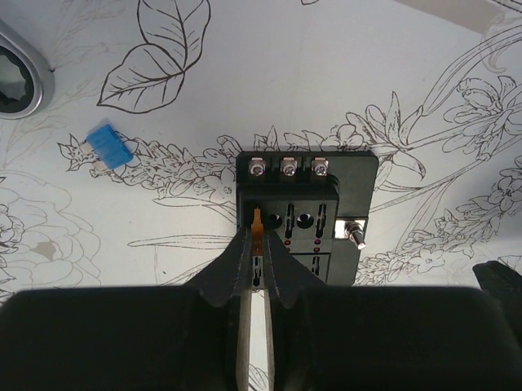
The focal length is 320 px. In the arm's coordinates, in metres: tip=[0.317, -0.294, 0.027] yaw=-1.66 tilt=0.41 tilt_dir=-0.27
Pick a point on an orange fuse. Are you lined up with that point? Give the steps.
Orange fuse: at (258, 222)
Where the gripper would land: (248, 234)
Gap right in the image ≈ 0.005 m
Gap up in the image ≈ 0.008 m
Image right, in the arm's axes = (cos(yaw), sin(yaw)) = (cos(-1.66), sin(-1.66)) = (-0.089, -0.996)
Image up, in the arm's axes = (-sin(yaw), cos(yaw)) = (0.996, -0.089)
Move = gap right × image right + gap up × image up = 0.005 × (-0.089, -0.996) + 0.008 × (0.996, -0.089) = (0.008, -0.006) m
Goal = tip + move = (0.317, -0.294) + (0.008, -0.006) = (0.325, -0.300) m
Distance to move = √(0.008² + (-0.006)²) = 0.010 m
Lined up (within 0.02 m)? 0.010 < 0.02, so yes
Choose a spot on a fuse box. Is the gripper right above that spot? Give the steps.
Fuse box: at (306, 215)
Where the gripper would land: (248, 234)
Gap right in the image ≈ 0.030 m
Gap up in the image ≈ 0.005 m
Image right, in the arm's axes = (cos(yaw), sin(yaw)) = (cos(-1.66), sin(-1.66)) = (-0.089, -0.996)
Image up, in the arm's axes = (-sin(yaw), cos(yaw)) = (0.996, -0.089)
Move = gap right × image right + gap up × image up = 0.030 × (-0.089, -0.996) + 0.005 × (0.996, -0.089) = (0.002, -0.030) m
Goal = tip + move = (0.317, -0.294) + (0.002, -0.030) = (0.319, -0.324) m
Distance to move = √(0.002² + (-0.030)²) = 0.030 m
Lined up (within 0.02 m)? 0.030 ≥ 0.02, so no
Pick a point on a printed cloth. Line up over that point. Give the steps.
Printed cloth: at (391, 49)
Where the gripper would land: (248, 234)
Gap right in the image ≈ 0.066 m
Gap up in the image ≈ 0.078 m
Image right, in the arm's axes = (cos(yaw), sin(yaw)) = (cos(-1.66), sin(-1.66)) = (-0.089, -0.996)
Image up, in the arm's axes = (-sin(yaw), cos(yaw)) = (0.996, -0.089)
Move = gap right × image right + gap up × image up = 0.066 × (-0.089, -0.996) + 0.078 × (0.996, -0.089) = (0.072, -0.073) m
Goal = tip + move = (0.317, -0.294) + (0.072, -0.073) = (0.389, -0.367) m
Distance to move = √(0.072² + (-0.073)²) = 0.103 m
Lined up before moving (within 0.02 m)? 0.103 ≥ 0.02, so no
